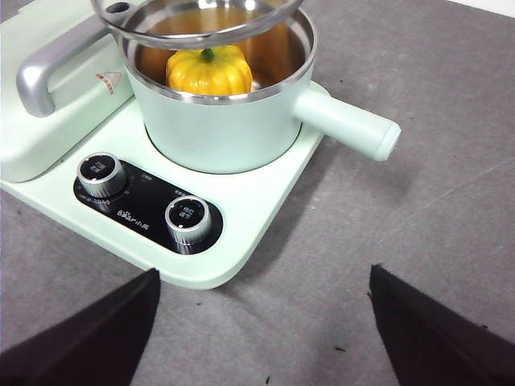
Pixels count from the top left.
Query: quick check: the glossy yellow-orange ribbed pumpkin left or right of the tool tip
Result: left
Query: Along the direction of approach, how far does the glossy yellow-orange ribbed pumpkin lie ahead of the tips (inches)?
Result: around 9.2 inches
